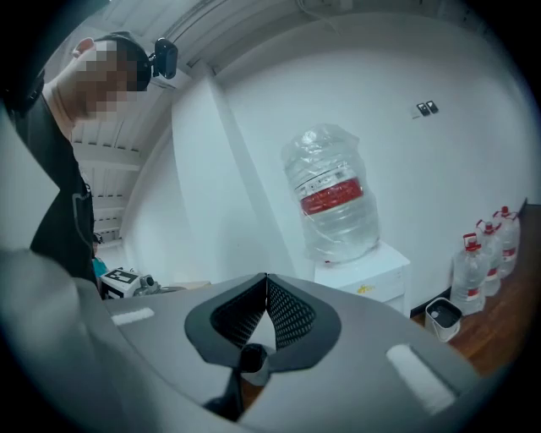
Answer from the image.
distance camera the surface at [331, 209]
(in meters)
Seen from the camera, the surface at [331, 209] lies at a depth of 0.380 meters.
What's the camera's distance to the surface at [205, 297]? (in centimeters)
From the viewpoint of this photo, the surface at [205, 297] is 6.6 centimeters away.
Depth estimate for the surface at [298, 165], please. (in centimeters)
The surface at [298, 165] sits 42.0 centimeters from the camera.
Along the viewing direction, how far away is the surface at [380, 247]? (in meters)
The distance from the camera to the surface at [380, 247] is 0.378 meters.
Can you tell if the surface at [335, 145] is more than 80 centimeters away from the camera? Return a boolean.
false
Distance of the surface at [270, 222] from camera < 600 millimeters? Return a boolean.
false
